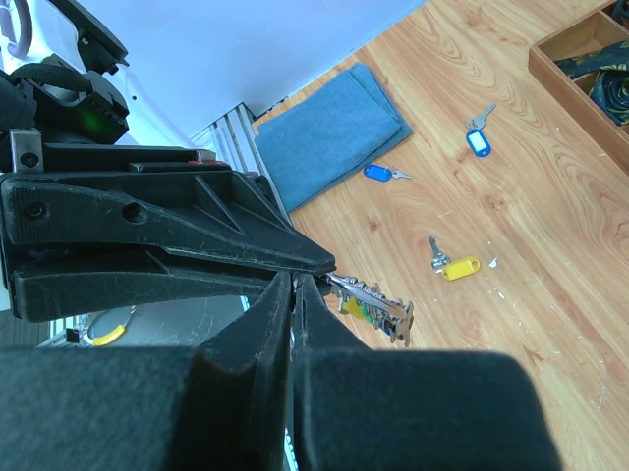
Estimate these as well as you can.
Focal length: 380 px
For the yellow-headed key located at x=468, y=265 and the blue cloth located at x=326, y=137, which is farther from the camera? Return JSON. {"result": "blue cloth"}
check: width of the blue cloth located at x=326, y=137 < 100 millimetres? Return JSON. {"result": false}
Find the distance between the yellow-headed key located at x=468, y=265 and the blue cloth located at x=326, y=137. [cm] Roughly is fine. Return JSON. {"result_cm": 32}
